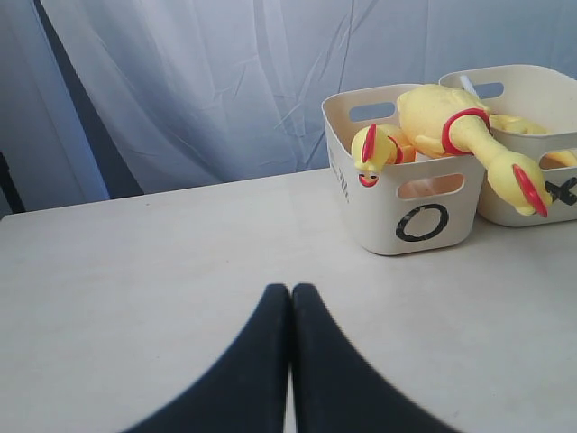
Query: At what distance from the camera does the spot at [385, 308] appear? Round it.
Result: ~51 cm
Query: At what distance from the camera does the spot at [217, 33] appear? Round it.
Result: ~80 cm
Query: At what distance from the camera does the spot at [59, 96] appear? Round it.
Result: ~98 cm
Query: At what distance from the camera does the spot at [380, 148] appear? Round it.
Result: ~41 cm
